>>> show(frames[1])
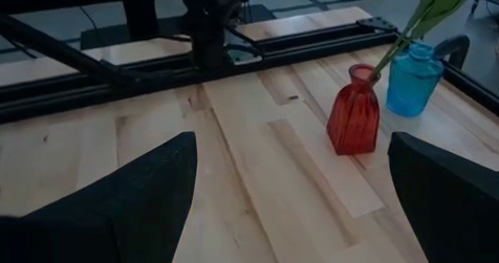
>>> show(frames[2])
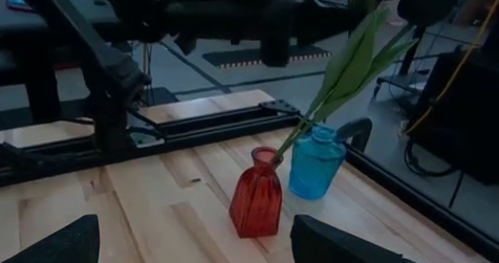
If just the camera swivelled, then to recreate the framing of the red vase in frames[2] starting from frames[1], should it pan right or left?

right

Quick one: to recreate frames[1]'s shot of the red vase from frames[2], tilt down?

yes

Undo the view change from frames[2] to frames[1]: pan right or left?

right

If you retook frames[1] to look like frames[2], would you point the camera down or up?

up

